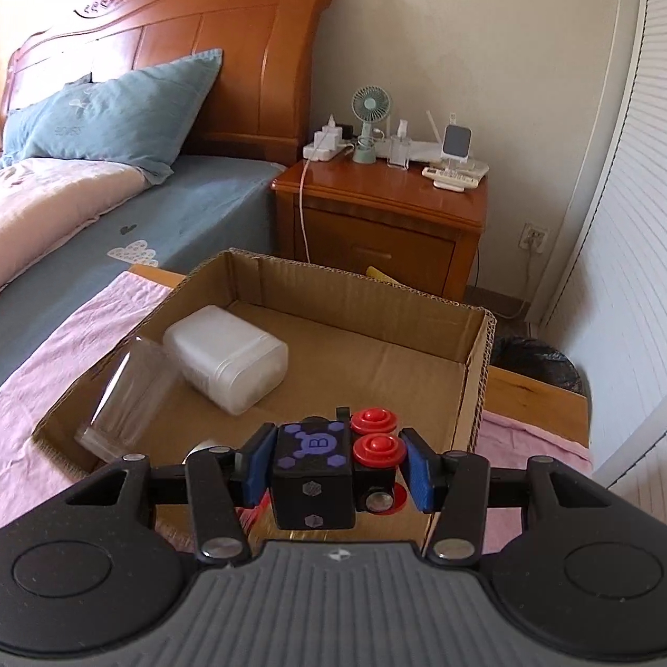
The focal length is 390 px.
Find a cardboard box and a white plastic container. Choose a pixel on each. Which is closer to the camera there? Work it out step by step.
Cardboard box: pixel (365, 341), depth ~ 35.7 cm
White plastic container: pixel (227, 358), depth ~ 26.9 cm
Depths: 26.9 < 35.7
Closer: white plastic container
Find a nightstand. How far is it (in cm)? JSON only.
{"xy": [379, 215], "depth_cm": 80.1}
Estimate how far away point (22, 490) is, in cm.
22.9
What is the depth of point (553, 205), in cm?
99.1
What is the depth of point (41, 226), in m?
0.582
